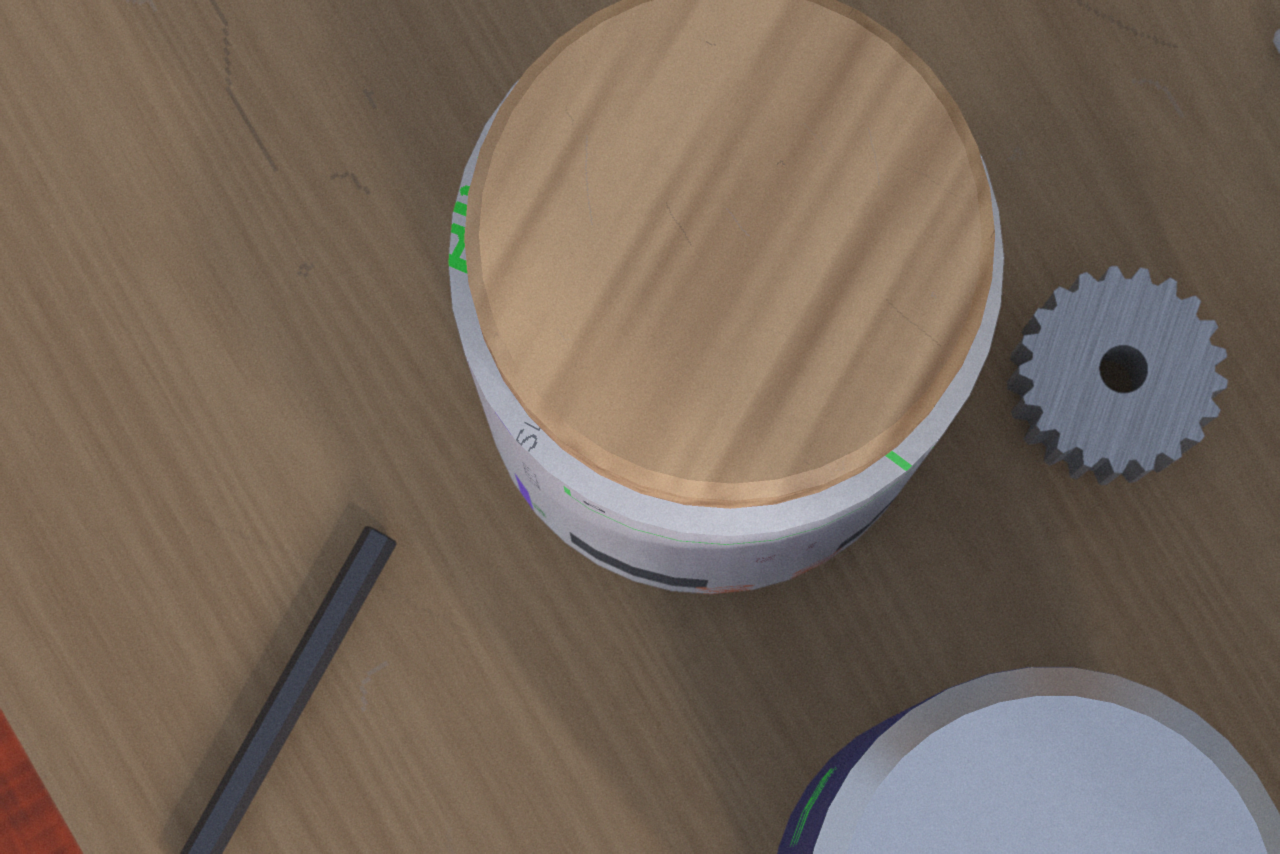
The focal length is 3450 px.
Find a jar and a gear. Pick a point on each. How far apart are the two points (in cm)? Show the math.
Jar: at (723, 283), depth ≈ 45.2 cm
Gear: at (1150, 358), depth ≈ 56.7 cm
Difference in the image plane ≈ 7.3 cm
Depth difference = 56.7 - 45.2 = 11.5 cm
Straight-line distance = √(difference in the image plane² + depth difference²) = √(7.3² + 11.5²) = 13.6 cm
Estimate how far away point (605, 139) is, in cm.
45.4
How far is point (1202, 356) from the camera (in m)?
0.57
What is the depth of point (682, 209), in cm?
45.3
